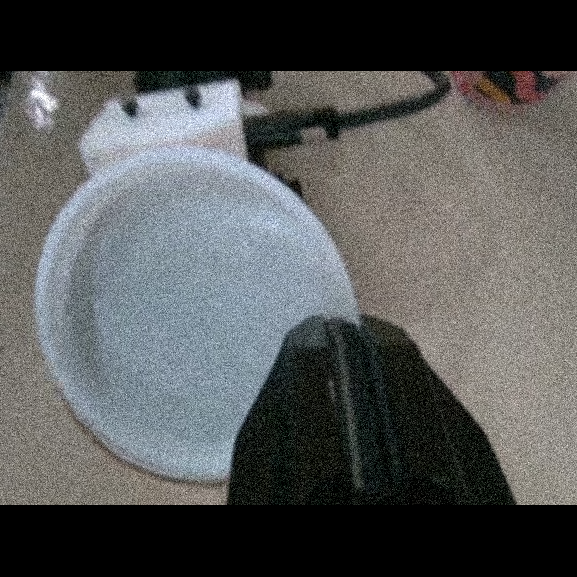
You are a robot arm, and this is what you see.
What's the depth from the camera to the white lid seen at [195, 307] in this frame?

around 10.9 cm

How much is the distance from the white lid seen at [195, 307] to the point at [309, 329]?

around 3.3 cm

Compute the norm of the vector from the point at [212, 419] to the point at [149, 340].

around 2.2 cm

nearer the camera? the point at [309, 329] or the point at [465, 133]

the point at [309, 329]

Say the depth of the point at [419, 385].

around 6.7 cm

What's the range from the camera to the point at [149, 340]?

around 10.8 cm

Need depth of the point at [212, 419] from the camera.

around 10.4 cm

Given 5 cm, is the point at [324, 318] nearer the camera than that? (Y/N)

N

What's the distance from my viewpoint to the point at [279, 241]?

around 10.5 cm

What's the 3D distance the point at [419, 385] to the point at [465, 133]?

around 23.8 cm

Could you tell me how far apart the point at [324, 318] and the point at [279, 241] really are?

around 2.0 cm

